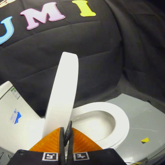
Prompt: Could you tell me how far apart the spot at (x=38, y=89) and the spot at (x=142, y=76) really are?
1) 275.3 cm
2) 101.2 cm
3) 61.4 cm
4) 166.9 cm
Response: 2

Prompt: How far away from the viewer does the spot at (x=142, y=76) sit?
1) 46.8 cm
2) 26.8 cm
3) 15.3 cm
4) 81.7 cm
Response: 4

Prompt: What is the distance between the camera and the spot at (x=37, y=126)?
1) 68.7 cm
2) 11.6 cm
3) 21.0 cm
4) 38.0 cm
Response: 4

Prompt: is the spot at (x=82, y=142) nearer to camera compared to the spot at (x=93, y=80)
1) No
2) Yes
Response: 2

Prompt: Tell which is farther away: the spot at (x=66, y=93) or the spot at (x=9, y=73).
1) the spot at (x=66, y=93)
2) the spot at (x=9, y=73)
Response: 2

